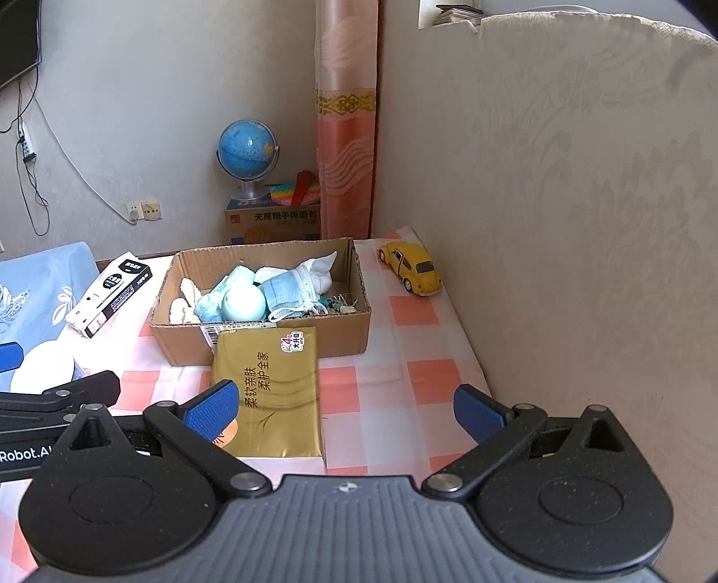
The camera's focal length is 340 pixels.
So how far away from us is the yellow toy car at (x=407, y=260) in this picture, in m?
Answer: It's roughly 0.440 metres from the lens.
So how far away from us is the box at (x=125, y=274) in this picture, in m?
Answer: It's roughly 0.440 metres from the lens.
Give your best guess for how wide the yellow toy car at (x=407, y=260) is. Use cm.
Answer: Just about 5.1 centimetres.
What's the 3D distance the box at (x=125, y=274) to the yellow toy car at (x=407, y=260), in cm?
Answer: Roughly 43.0 centimetres.
